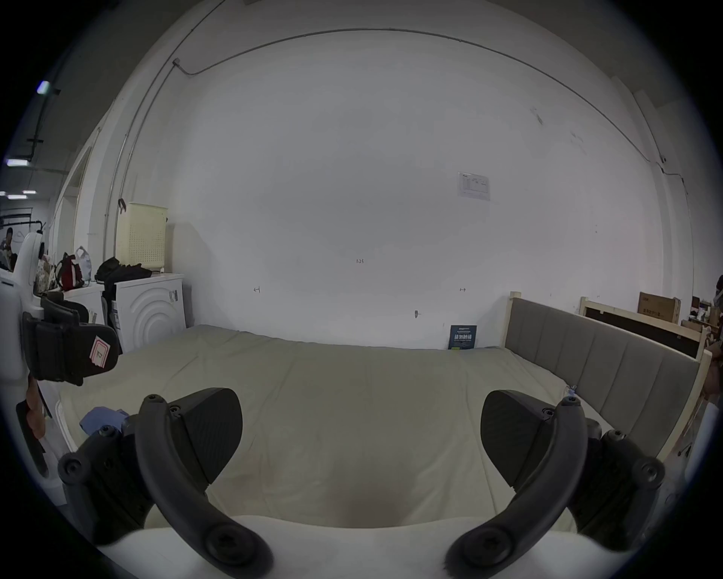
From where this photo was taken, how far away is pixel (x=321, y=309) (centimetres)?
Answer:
Close to 123.2 cm.
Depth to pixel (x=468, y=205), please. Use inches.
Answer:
43.9 in.
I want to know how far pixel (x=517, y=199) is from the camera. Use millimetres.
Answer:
It's roughly 1080 mm from the lens.
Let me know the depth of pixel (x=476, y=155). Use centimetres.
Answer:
That's 106.6 cm.
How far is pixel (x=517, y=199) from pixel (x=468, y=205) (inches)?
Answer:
It's about 15.5 in.
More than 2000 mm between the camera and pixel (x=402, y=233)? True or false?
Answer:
False
